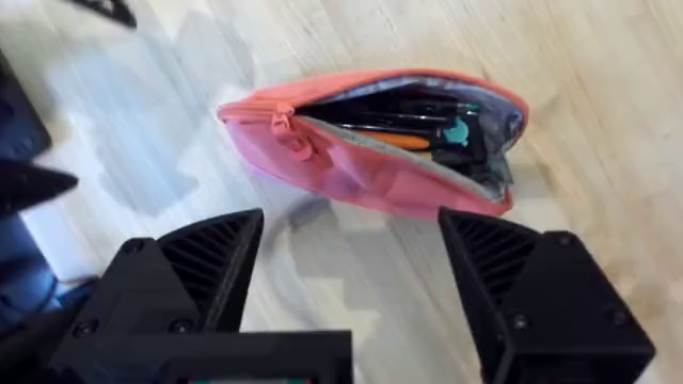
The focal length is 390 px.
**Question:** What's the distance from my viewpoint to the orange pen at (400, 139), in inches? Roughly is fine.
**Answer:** approx. 12in

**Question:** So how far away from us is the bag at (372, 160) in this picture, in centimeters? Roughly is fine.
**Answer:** approx. 27cm

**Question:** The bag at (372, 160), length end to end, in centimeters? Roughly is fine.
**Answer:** approx. 22cm

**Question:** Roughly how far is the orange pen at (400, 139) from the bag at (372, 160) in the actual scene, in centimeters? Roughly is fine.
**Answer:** approx. 4cm

